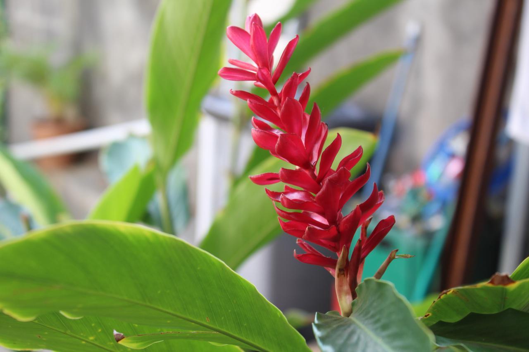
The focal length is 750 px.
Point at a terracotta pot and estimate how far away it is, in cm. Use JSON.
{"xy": [54, 131], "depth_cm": 269.8}
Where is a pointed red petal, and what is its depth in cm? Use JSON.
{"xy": [284, 58], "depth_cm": 40.9}
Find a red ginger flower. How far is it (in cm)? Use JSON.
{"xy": [305, 156], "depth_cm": 40.6}
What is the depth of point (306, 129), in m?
0.410
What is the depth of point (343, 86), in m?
0.756
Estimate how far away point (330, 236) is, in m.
0.410
